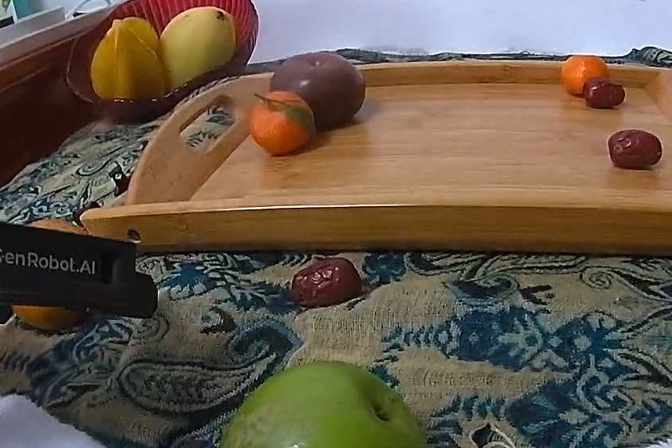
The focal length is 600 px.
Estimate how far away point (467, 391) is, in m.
0.203
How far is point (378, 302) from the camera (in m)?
0.240
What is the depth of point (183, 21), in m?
0.521
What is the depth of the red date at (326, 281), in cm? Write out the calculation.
Actual size ≈ 2.9 cm
Endpoints: (290, 290), (358, 275)
Size in the image = √((358 − 290)² + (290 − 275)²) = 70 px
Distance = focal length × actual size ÷ size in the image = 600 × 2.9 ÷ 70 = 24.9 cm
